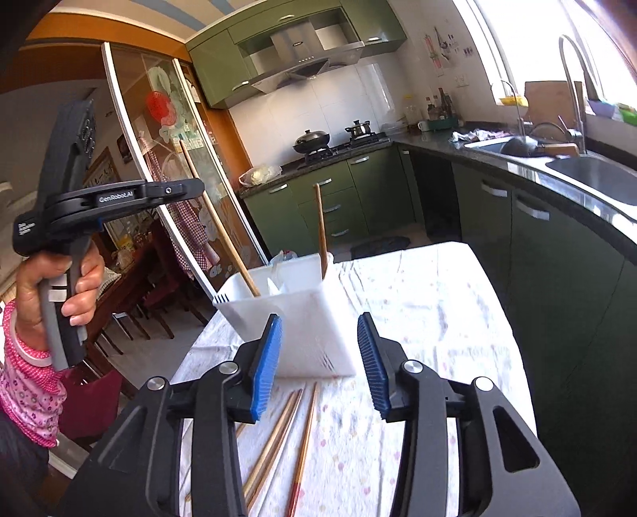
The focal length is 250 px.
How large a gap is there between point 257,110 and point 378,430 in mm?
2467

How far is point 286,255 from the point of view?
2.023 m

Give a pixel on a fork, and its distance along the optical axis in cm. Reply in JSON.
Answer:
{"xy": [221, 297], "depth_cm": 26.8}

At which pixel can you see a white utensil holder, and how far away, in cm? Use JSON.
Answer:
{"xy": [303, 318], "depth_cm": 24.0}

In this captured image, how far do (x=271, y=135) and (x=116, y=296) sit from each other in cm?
194.8

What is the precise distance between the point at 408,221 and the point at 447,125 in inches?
33.55

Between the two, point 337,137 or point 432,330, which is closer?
point 432,330

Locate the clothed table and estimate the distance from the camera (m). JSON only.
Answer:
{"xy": [430, 318], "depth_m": 0.324}

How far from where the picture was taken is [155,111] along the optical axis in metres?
1.001

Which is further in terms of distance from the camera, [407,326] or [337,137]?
[337,137]

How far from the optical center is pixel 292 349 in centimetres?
27.6

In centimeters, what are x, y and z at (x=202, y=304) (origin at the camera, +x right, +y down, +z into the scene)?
(-111.1, 40.8, 218.2)

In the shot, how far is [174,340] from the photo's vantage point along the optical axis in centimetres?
186.0

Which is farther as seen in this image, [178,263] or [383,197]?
[383,197]

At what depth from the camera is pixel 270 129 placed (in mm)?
2050

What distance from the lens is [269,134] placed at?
207.6cm

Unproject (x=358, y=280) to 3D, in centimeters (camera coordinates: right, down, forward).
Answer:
(8.2, 3.5, 47.3)

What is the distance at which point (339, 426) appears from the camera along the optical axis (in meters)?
0.241

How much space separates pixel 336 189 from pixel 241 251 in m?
0.843

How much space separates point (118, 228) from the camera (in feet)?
9.013
